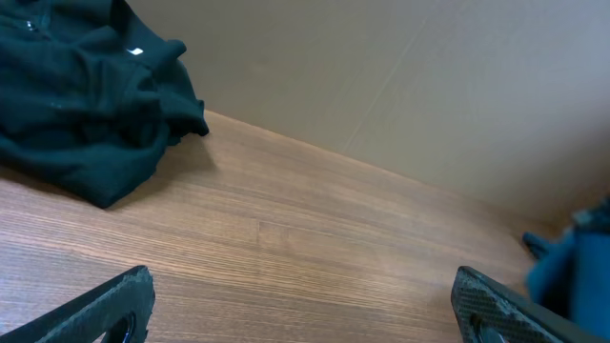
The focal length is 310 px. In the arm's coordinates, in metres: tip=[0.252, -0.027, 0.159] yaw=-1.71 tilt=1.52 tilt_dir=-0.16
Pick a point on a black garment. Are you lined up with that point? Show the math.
Black garment: at (100, 105)
Where the gripper would land if lowered straight down: below the image
Gap right in the image ~ -0.179 m
Gap up in the image ~ 0.225 m
Image right, in the arm's axes = (cos(yaw), sin(yaw)) = (cos(-1.71), sin(-1.71)) = (-0.139, -0.990)
Image up, in the arm's axes = (-sin(yaw), cos(yaw)) = (0.990, -0.139)
Move = gap right * image right + gap up * image up = -0.179 * (-0.139, -0.990) + 0.225 * (0.990, -0.139) = (0.248, 0.146) m
Target = tip + move = (0.252, -0.027) + (0.248, 0.146) = (0.500, 0.119) m
Distance to move = sqrt(0.248**2 + 0.146**2) = 0.288 m
Lined up (within 0.02 m)? 0.288 >= 0.02, so no
